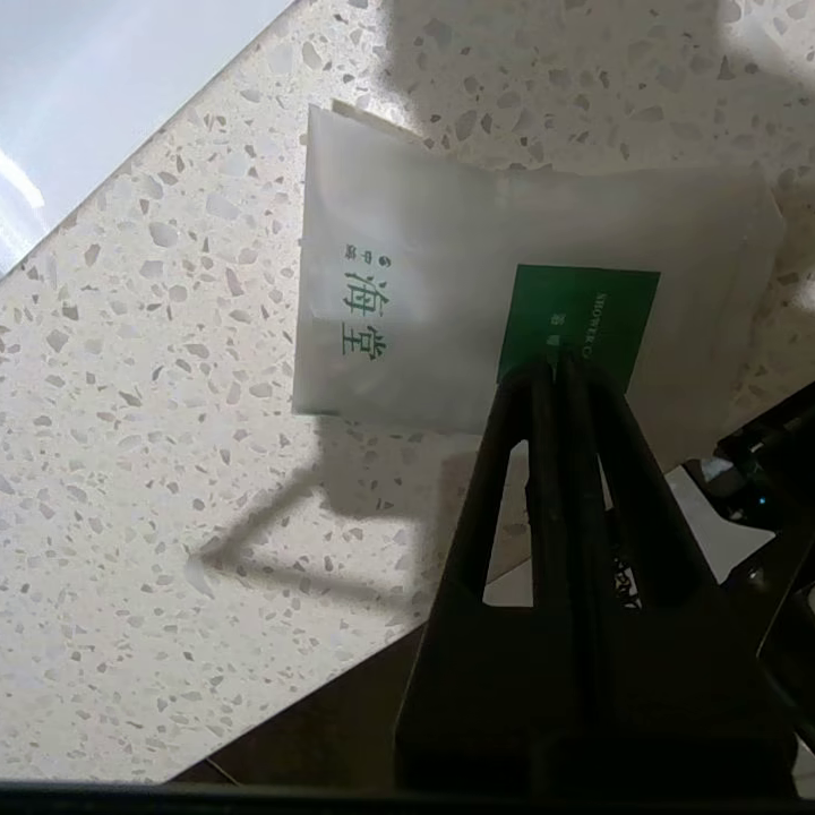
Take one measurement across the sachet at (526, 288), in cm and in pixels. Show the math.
Physical span ≈ 9.4 cm
Edge pixels: (300, 256), (753, 320)
Span in the image = √((753 − 300)² + (320 − 256)²) = 457 px
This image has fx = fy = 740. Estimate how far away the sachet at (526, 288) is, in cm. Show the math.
Distance from the camera = focal length × physical span / span in the image = 740 × 9.4 / 457 = 15.2 cm
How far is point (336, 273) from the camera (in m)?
0.140
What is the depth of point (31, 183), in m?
0.283
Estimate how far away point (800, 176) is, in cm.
14.9
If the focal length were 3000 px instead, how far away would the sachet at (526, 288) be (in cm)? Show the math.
Distance from the camera = focal length × physical span / span in the image = 3000 × 9.4 / 457 = 61.7 cm
